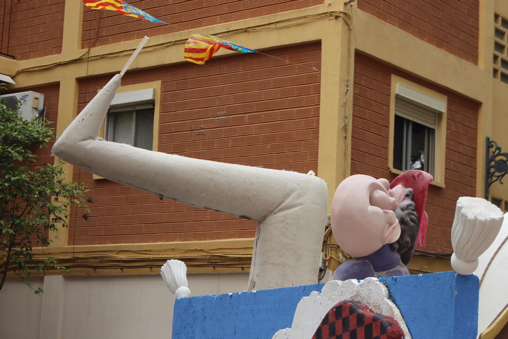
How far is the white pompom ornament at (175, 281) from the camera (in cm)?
543.8
